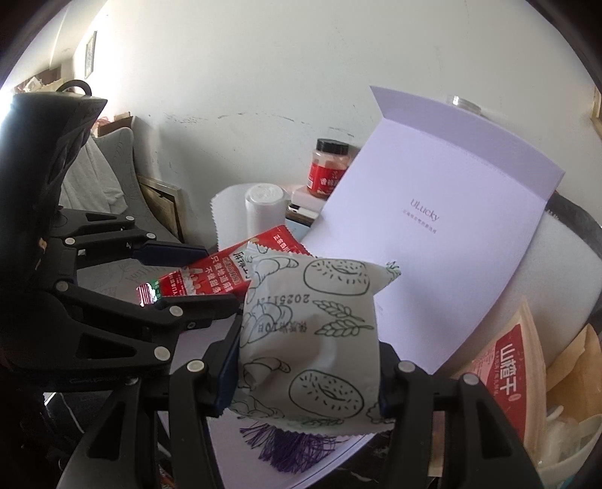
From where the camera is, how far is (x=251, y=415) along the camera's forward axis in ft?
0.260

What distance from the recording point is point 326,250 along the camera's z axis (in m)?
0.281

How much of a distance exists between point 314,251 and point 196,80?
0.614 m

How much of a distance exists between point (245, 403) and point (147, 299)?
0.112 metres

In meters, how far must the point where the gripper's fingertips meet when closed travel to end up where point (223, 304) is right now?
0.048

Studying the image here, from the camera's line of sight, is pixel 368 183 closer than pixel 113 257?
No

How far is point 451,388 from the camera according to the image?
0.205ft

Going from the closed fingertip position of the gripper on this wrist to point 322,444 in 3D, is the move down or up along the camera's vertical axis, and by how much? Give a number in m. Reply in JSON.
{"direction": "down", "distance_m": 0.153}

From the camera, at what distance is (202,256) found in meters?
0.169

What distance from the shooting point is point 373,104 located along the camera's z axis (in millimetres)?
330

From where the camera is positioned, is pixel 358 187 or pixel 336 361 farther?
pixel 358 187

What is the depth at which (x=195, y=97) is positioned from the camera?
49.9cm

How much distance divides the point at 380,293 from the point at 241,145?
0.498m

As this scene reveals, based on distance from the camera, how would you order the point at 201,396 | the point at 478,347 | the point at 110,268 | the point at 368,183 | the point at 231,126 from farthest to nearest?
the point at 110,268 → the point at 231,126 → the point at 368,183 → the point at 478,347 → the point at 201,396

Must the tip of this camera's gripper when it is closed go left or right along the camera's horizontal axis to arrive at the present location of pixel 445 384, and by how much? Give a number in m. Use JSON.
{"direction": "right", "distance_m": 0.054}

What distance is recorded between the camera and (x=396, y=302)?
21.9cm

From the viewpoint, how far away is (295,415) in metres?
0.074

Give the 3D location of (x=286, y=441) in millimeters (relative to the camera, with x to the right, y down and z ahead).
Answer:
(-13, 184, 182)

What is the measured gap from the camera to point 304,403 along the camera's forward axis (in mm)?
74

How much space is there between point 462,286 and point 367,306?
0.516 ft

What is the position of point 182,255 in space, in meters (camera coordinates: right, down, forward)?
(-0.086, -0.003, 0.156)

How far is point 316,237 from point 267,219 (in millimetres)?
66

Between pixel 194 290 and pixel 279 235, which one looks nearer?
pixel 194 290

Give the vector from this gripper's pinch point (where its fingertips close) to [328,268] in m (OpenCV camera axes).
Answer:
(0.011, -0.033, -0.034)

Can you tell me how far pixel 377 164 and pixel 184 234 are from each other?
90.2cm

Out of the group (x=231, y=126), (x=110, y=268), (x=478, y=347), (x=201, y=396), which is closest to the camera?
(x=201, y=396)

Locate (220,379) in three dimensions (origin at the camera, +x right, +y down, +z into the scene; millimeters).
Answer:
(-28, 43, 72)
